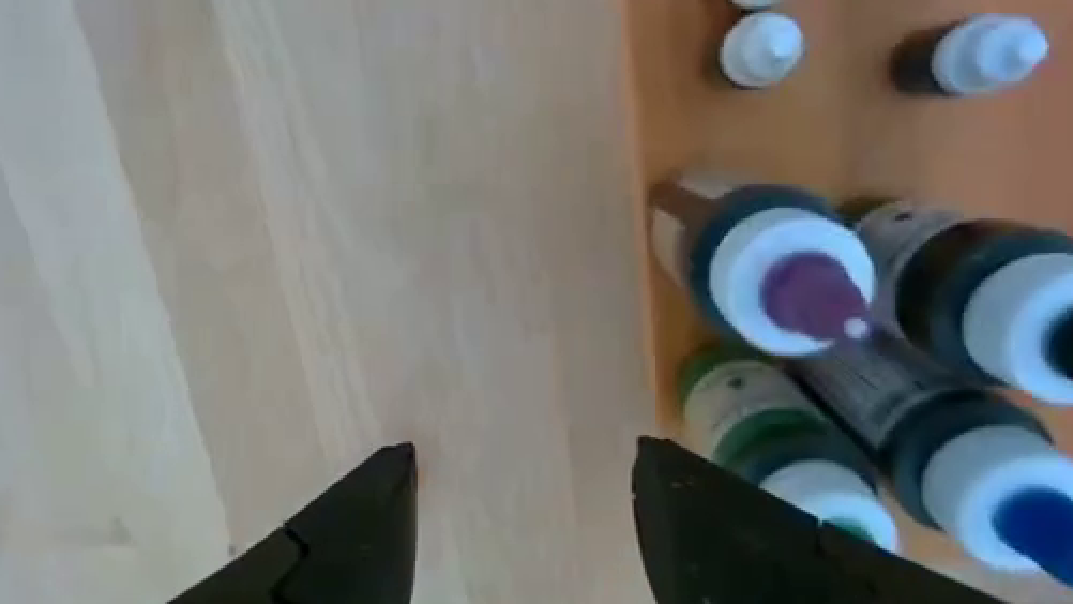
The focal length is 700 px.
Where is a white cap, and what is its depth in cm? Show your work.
Position in the image: (1052, 283)
Endpoints: (1032, 393), (1060, 254)
Apparent span = √((1060 - 1032)² + (393 - 254)²) = 142 px
Physical span ≈ 2.8 cm
Distance = focal length · physical span / apparent span = 700 · 2.8 / 142 = 13.8 cm
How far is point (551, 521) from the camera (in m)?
0.270
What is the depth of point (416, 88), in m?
0.219
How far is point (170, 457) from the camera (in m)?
0.283
